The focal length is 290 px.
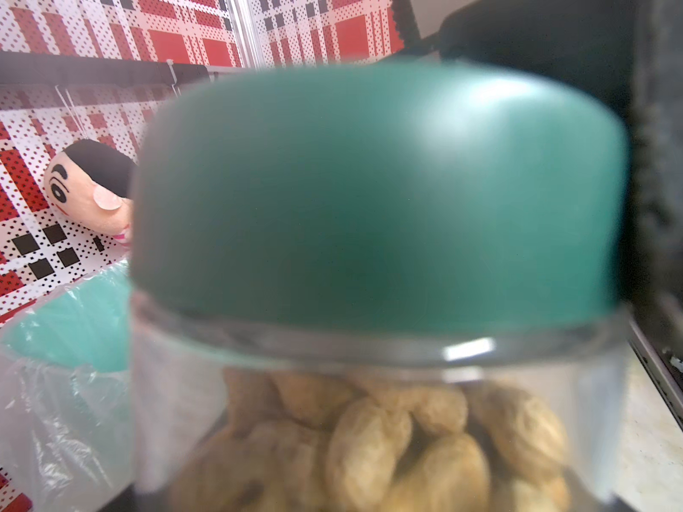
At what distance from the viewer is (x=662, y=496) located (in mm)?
251

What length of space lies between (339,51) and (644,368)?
756mm

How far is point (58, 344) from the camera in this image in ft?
0.781

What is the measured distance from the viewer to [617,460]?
27.9 centimetres

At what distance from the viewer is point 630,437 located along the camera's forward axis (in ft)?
0.970

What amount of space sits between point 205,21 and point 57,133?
0.364 meters

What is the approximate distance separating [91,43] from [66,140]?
13.9 centimetres

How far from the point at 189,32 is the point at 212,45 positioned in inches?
2.14

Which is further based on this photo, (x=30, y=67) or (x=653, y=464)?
(x=30, y=67)

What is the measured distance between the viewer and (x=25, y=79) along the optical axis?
35.9cm

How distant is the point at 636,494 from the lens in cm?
25.7

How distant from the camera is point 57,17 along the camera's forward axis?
41.2 centimetres

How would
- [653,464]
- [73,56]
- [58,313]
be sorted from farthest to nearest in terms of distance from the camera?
[73,56] → [653,464] → [58,313]

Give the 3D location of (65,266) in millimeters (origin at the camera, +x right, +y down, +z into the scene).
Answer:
(-390, 13, 442)

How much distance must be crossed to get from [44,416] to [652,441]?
1.705ft

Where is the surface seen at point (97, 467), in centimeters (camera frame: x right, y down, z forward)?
(-12.4, 10.2, 15.9)

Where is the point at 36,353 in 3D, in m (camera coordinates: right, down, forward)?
(-0.215, 0.064, 0.224)

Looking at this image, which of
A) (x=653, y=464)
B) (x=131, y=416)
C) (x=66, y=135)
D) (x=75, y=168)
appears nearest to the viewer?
(x=131, y=416)

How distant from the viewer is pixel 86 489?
16.0cm

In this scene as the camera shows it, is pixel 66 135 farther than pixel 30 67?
Yes

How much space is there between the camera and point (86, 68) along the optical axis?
0.408 m

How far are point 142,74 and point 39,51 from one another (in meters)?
0.107

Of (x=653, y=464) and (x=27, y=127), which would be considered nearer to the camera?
(x=653, y=464)
